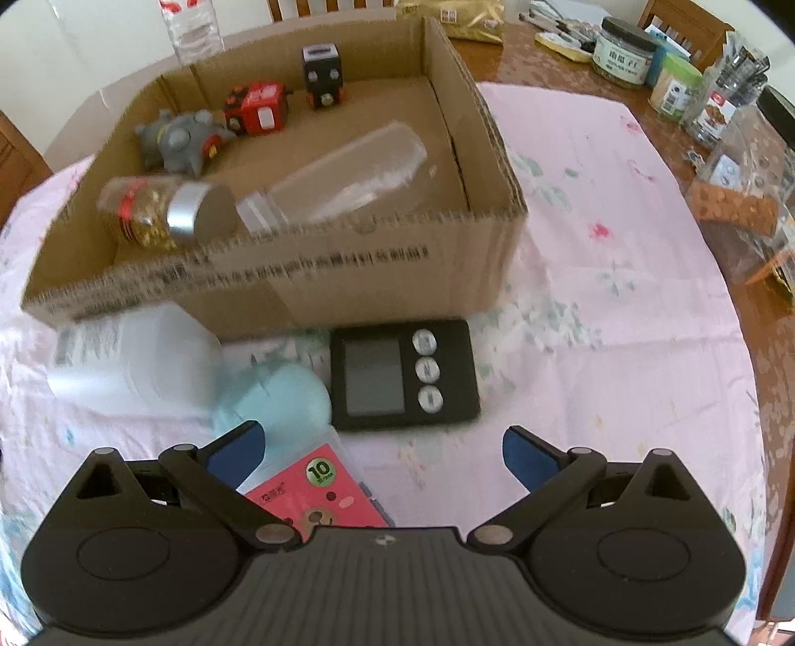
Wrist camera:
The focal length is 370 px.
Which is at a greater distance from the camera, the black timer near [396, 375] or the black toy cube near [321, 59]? The black toy cube is the more distant one.
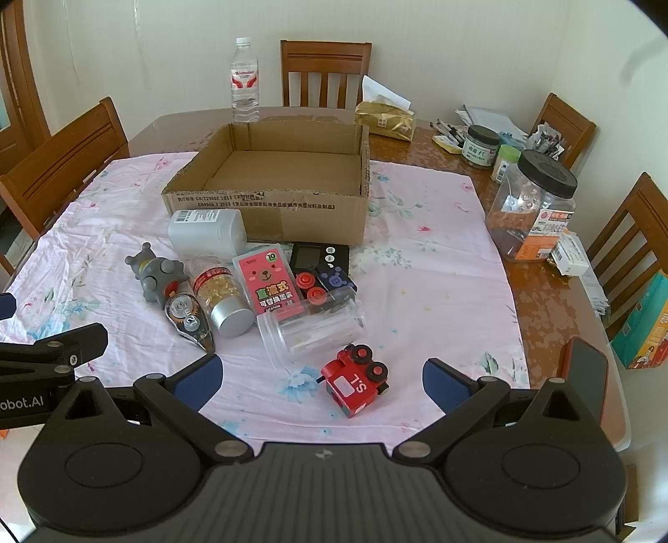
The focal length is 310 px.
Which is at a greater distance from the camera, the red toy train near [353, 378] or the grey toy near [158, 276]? The grey toy is the more distant one.
